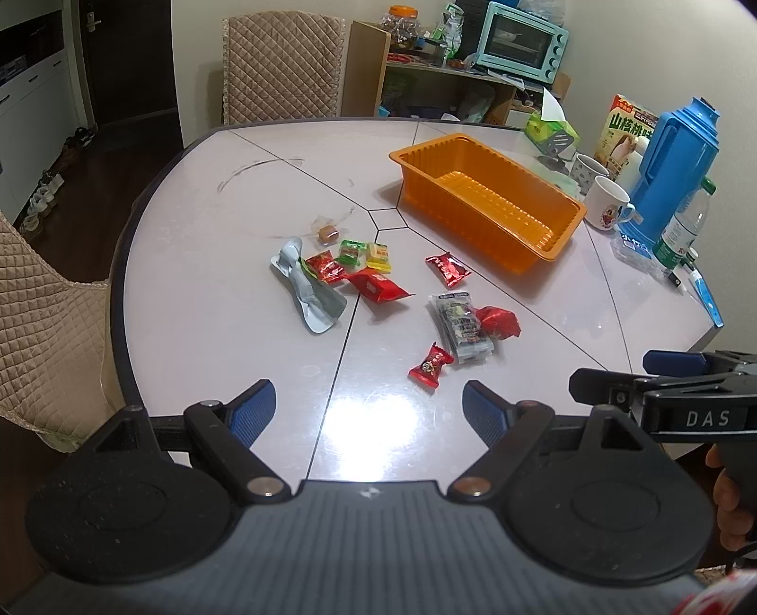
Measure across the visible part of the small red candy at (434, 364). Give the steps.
Actual size: about 4.1 cm
Opposite edges: (419, 383), (446, 351)
Size in pixels = sqrt((446 - 419)^2 + (383 - 351)^2) = 42 px
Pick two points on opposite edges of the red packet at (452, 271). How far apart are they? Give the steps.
Actual size: about 4.5 cm
Opposite edges: (439, 255), (461, 282)
Size in pixels = sqrt((461 - 439)^2 + (282 - 255)^2) = 35 px
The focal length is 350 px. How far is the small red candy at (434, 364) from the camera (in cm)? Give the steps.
Depth = focal length * actual size / size in pixels = 350 * 4.1 / 42 = 34.2 cm
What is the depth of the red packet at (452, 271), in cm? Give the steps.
Depth = focal length * actual size / size in pixels = 350 * 4.5 / 35 = 45.0 cm
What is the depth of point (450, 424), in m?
0.314
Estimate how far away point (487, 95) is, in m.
1.293
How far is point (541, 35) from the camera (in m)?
1.061
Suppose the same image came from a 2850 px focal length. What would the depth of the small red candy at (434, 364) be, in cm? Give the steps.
Depth = focal length * actual size / size in pixels = 2850 * 4.1 / 42 = 278.2 cm
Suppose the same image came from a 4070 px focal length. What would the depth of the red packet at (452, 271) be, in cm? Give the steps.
Depth = focal length * actual size / size in pixels = 4070 * 4.5 / 35 = 523.3 cm
